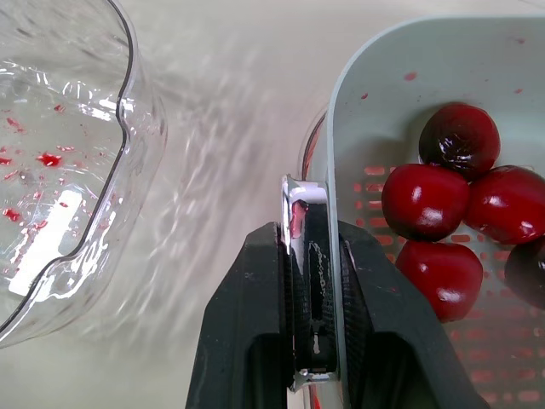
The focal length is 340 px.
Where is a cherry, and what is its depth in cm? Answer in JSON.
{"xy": [461, 136], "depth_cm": 12.1}
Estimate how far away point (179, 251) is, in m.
0.177
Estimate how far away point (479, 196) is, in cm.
12.7
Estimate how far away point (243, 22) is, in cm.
20.9
